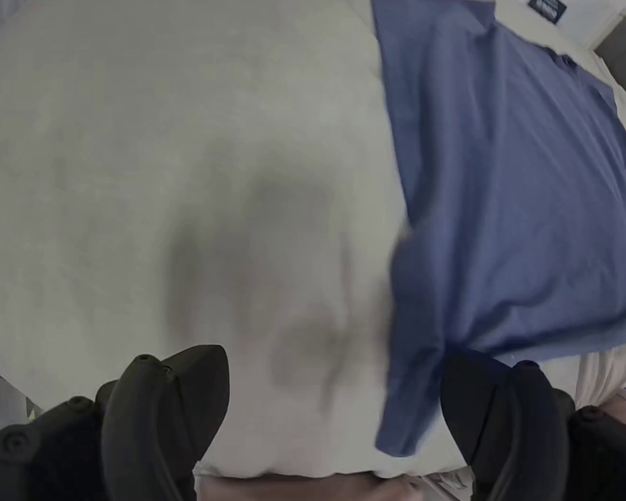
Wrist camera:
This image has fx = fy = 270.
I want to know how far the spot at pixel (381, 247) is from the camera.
6.0 inches

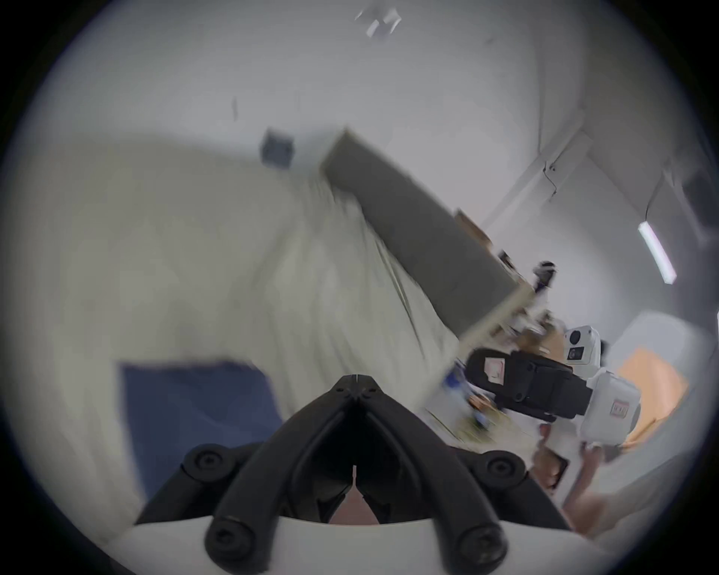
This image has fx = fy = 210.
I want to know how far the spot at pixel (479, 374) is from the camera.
6.2 inches

